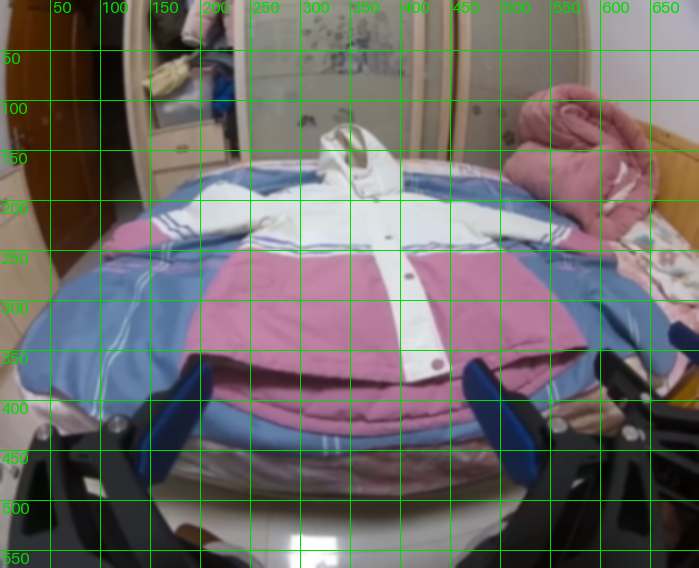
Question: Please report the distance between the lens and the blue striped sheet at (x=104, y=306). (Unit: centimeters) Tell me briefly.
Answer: Roughly 37.9 centimetres from the viewpoint.

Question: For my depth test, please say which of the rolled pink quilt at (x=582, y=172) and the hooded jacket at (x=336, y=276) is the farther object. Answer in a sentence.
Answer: The rolled pink quilt is more distant.

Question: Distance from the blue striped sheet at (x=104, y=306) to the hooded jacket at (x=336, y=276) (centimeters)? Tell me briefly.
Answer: approx 39.2 centimetres

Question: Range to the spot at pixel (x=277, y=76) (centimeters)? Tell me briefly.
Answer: Maybe 104.0 centimetres.

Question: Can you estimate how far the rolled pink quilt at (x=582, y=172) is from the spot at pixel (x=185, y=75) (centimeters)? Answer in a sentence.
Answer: I'd say 165.9 centimetres.

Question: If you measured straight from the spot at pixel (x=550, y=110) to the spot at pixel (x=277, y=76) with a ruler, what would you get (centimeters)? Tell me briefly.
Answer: Looks like 109.4 centimetres.

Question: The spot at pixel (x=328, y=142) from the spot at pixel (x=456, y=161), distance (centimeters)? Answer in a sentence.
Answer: I get 75.5 centimetres.

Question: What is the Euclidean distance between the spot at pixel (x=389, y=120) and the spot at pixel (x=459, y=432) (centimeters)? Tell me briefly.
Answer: Around 125.9 centimetres, point to point.

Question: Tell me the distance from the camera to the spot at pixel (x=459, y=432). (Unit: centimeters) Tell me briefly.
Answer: Approximately 31.6 centimetres.

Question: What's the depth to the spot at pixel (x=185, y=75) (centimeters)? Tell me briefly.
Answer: Somewhere near 99.3 centimetres.

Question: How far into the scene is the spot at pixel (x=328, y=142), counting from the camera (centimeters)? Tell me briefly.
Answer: Close to 86.7 centimetres.

